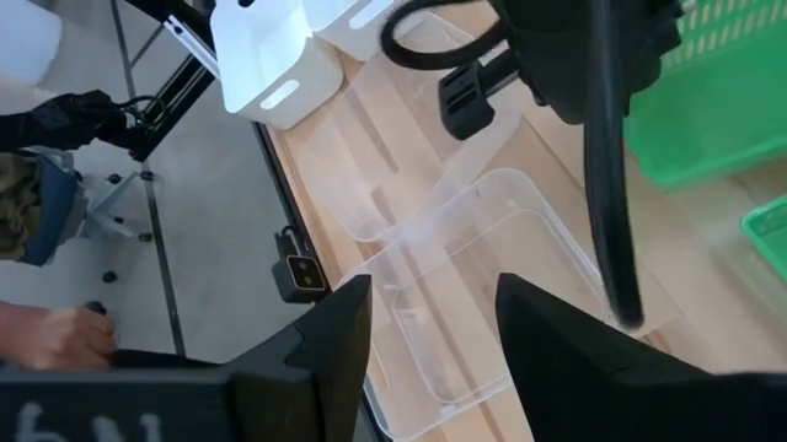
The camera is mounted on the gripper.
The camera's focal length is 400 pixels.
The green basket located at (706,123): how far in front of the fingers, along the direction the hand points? Depth-wise, along the approach, the green basket located at (706,123) lies in front of the fingers by 21.7 cm.
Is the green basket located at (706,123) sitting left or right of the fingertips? From the hand's current position, the green basket located at (706,123) is to the right.
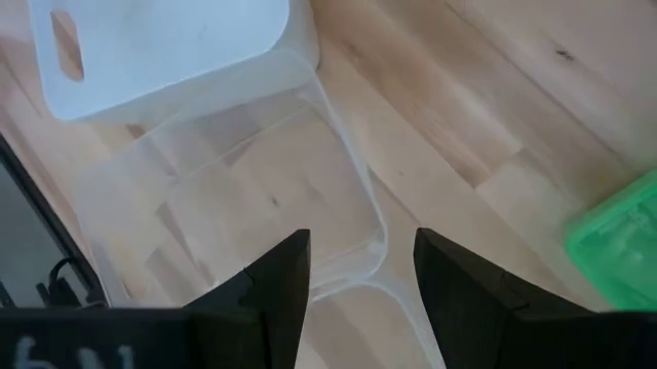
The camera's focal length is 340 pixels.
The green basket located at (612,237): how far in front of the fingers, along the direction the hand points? Depth-wise, along the approach, the green basket lies in front of the fingers by 9.3 cm.
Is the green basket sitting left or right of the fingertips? From the hand's current position, the green basket is to the right.
